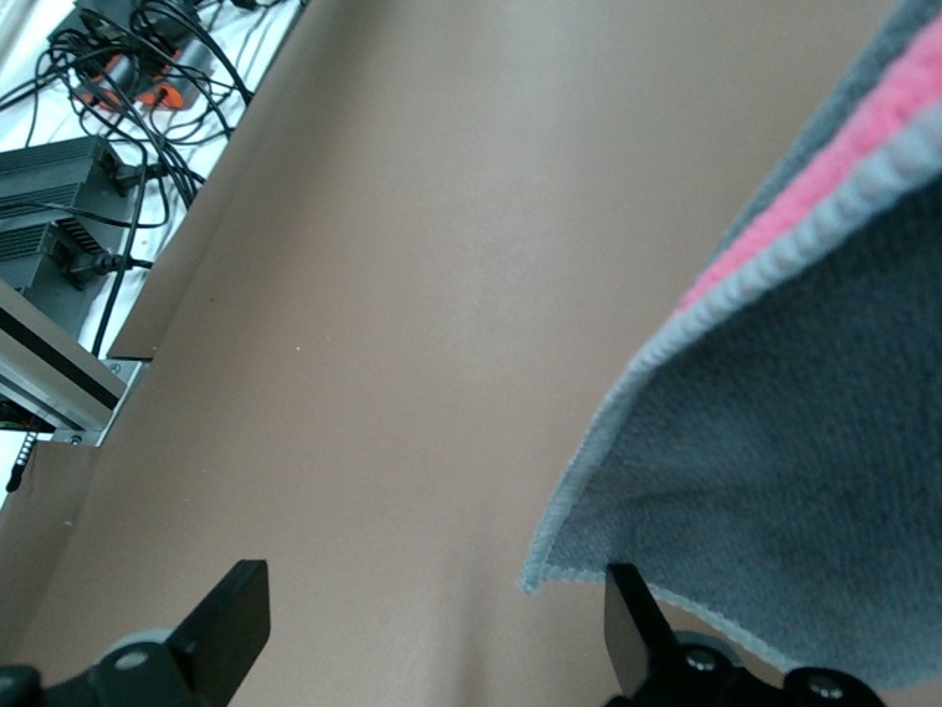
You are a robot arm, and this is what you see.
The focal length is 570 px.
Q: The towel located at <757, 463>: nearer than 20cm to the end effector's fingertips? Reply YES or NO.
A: YES
